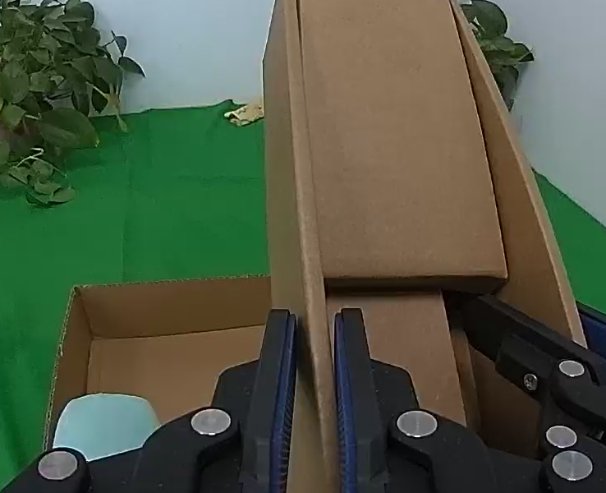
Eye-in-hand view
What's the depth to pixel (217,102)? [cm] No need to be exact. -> 137 cm.
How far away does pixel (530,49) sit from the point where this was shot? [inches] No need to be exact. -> 44 in.
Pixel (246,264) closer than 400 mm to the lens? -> Nope.
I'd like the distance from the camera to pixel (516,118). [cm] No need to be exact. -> 121 cm.
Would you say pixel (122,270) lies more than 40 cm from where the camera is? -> Yep.
